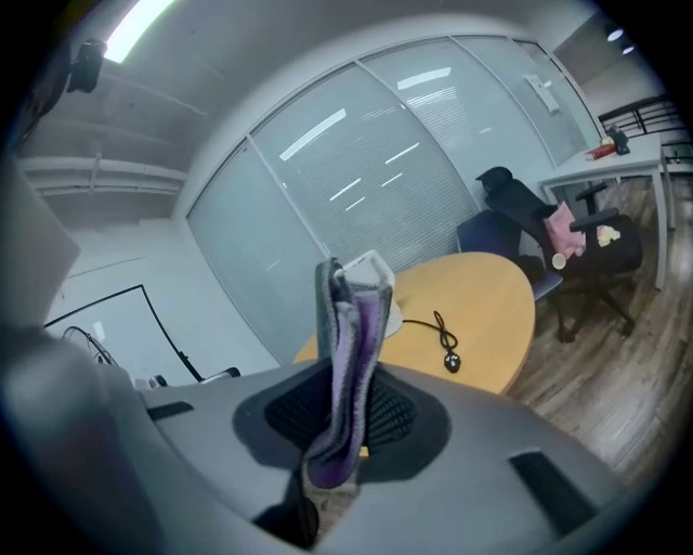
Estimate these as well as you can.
Operator: distance camera the kettle at (374, 268)
A rough figure will do.
Robot: 52 cm
Operator: For this photo, is the spot at pixel (472, 151) or the spot at pixel (200, 319) closer to the camera?
Robot: The spot at pixel (472, 151)
Operator: So how far away from us is the spot at pixel (229, 288) in this picture? A rough figure will do.
Robot: 136 cm
Operator: What depth does the camera see the spot at pixel (304, 270) at? A rough figure will do.
Robot: 120 cm
Operator: What's the as-the-crow-flies distance from the kettle at (374, 268) to the spot at pixel (304, 270)? A rough figure will do.
Robot: 79 cm
Operator: How far is the spot at pixel (278, 220) from me, looking through this camera? A rough figure will do.
Robot: 114 cm
Operator: What is the depth value of the spot at pixel (399, 240)? A rough figure will do.
Robot: 105 cm
